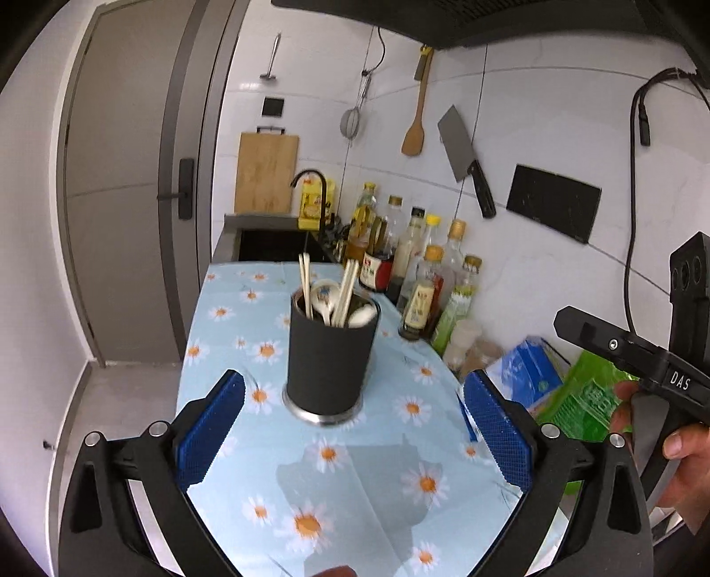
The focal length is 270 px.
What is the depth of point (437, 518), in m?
0.235
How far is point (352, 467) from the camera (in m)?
0.294
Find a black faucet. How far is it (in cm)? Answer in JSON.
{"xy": [309, 171], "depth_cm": 96.4}
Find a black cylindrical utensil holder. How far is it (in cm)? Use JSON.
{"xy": [329, 359], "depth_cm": 29.7}
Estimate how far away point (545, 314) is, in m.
0.366
